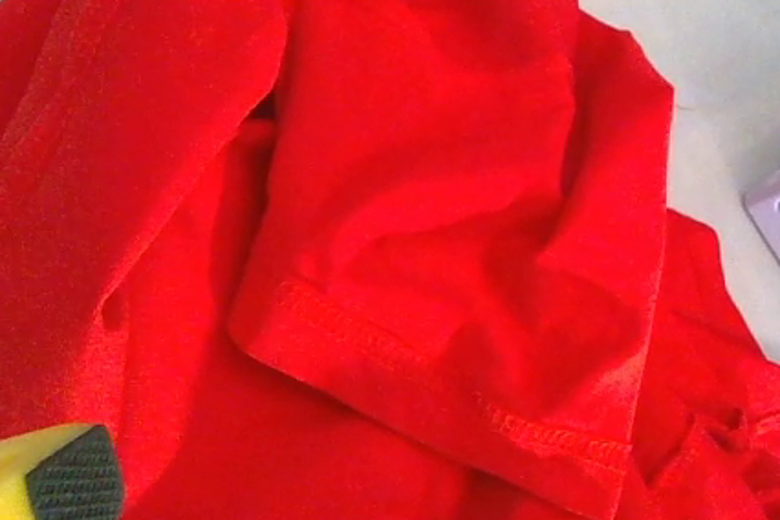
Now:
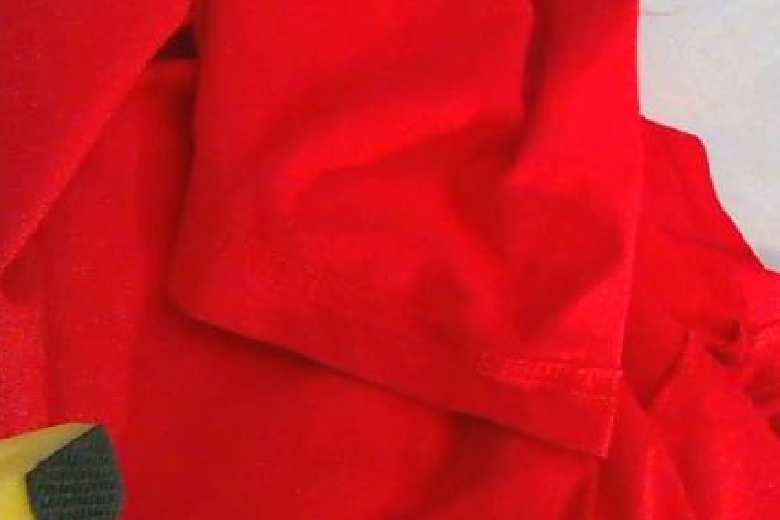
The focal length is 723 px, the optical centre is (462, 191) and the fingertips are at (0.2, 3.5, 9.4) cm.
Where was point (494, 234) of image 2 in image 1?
[525, 307]
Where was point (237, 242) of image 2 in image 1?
[295, 292]
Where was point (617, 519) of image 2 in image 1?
out of view
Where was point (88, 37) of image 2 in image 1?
[192, 98]
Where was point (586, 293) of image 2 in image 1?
[604, 369]
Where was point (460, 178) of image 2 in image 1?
[499, 252]
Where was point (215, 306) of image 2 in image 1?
[269, 348]
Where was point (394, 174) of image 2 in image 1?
[440, 243]
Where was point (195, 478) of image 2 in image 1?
[235, 508]
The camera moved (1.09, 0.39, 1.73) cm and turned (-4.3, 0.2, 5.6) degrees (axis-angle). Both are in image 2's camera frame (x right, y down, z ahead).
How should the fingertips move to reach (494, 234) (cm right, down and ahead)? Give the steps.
Same point in image 1: (525, 307)
Lens distortion: small
Corrected for the turn = (525, 307) rotated by (4.3, -0.2, -5.6) degrees = (530, 245)
Parallax in x = 530 − 494 = 36 px
Pixels from centre = 530 − 462 = 68 px
Depth = (focal length × move right − pixels from centre × move ahead) / parallax = (723 × 1.09 − 68 × 1.73) / 36 = (788.07 − 117.64) / 36 = 670.43 / 36 = 18.6 cm
Right of the camera = (x − centre x) × depth / focal length = (494 − 462) × 18.6 / 723 = 0.8 cm
Down from the camera = (y − centre y) × depth / focal length = (234 − 191) × 18.6 / 723 = 1.1 cm
From the fingertips = (right, down, depth) − fingertips = (0.8, 1.1, 18.6) − (0.2, 3.5, 9.4) = (0.6, -2.4, 9.2) cm
Between the fingers? no
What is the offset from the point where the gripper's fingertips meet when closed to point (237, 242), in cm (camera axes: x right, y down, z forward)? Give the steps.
Same point in image 1: (295, 292)
Lens distortion: small
Corrected for the turn = (295, 292) rotated by (4.3, -0.2, -5.6) degrees = (302, 253)
Parallax in x = 302 − 237 = 65 px
Pixels from centre = 302 − 462 = -160 px
Depth = (focal length × move right − pixels from centre × move ahead) / parallax = (723 × 1.09 − (-160) × 1.73) / 65 = (788.07 − (-276.8)) / 65 = 1064.87 / 65 = 16.4 cm
Right of the camera = (x − centre x) × depth / focal length = (237 − 462) × 16.4 / 723 = -5.1 cm
Down from the camera = (y − centre y) × depth / focal length = (242 − 191) × 16.4 / 723 = 1.2 cm
From the fingertips = (right, down, depth) − fingertips = (-5.1, 1.2, 16.4) − (0.2, 3.5, 9.4) = (-5.3, -2.3, 7.0) cm
Between the fingers? no
